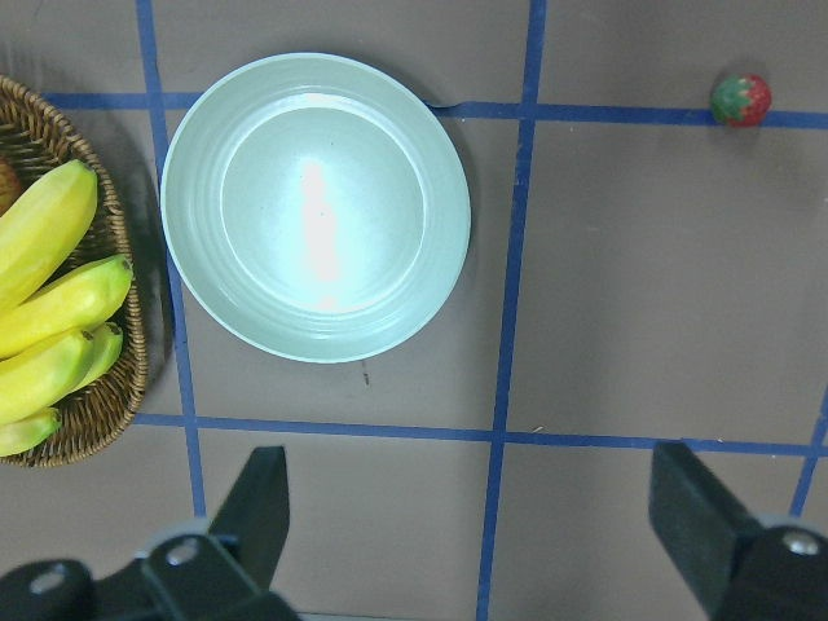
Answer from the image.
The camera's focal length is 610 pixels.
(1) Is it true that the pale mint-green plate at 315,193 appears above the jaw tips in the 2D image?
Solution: yes
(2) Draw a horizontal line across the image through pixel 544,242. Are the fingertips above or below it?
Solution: below
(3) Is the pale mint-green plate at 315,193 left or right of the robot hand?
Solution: left
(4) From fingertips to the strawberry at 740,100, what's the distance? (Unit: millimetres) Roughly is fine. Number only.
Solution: 300
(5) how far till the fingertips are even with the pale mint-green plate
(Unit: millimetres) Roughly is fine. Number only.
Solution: 253
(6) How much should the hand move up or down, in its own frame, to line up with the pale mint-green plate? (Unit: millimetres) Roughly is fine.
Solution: up 63
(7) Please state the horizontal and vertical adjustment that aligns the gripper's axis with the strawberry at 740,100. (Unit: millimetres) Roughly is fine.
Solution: right 166 and up 117
